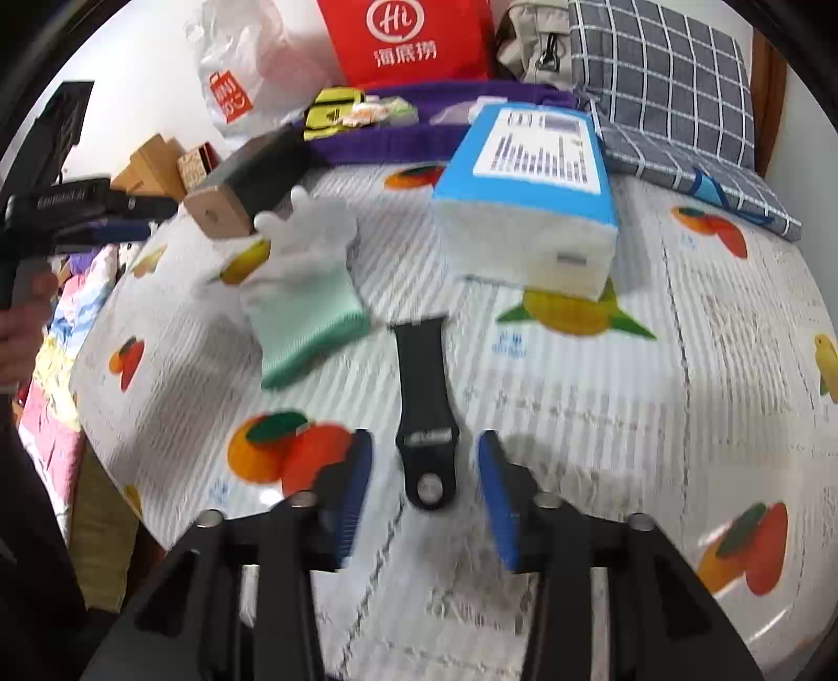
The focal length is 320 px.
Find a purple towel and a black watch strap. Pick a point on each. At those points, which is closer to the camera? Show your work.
Purple towel: at (423, 143), depth ≈ 24.8 cm
Black watch strap: at (429, 434), depth ≈ 13.6 cm
Depths: 13.6 < 24.8
Answer: black watch strap
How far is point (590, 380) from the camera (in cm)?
13.8
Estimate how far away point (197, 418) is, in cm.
16.7
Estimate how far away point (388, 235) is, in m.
0.21
